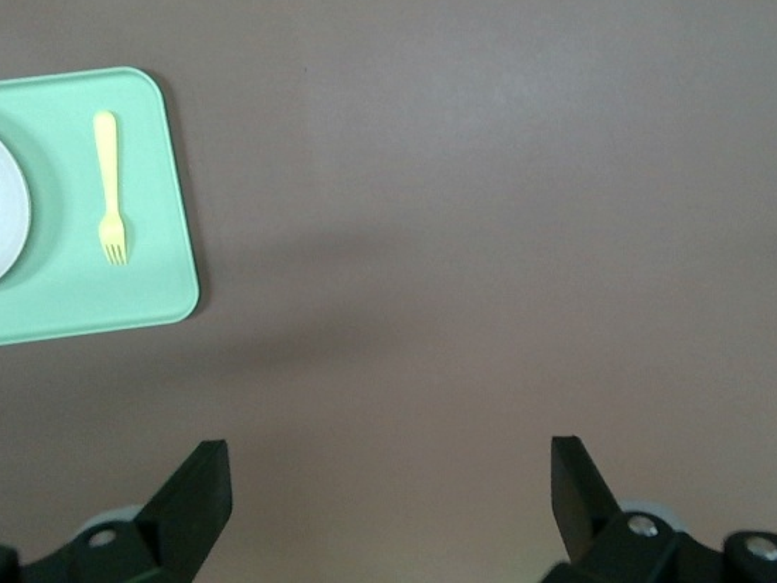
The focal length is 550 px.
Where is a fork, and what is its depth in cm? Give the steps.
Pixel: (110, 229)
Opposite edges: (102, 112), (114, 264)
Span in the image = √((114 − 102)² + (264 − 112)²) = 152 px
Real span ≈ 15.7 cm
Depth = focal length × real span / span in the image = 550 × 15.7 / 152 = 56.8 cm
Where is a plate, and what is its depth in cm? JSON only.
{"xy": [2, 208], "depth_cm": 55.9}
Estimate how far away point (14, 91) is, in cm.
54.3
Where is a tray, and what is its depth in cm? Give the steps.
Pixel: (61, 290)
Opposite edges: (54, 76), (87, 332)
Span in the image = √((87 − 54)² + (332 − 76)²) = 258 px
Real span ≈ 26.7 cm
Depth = focal length × real span / span in the image = 550 × 26.7 / 258 = 56.9 cm
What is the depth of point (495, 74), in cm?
56.5
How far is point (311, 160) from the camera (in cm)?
57.2
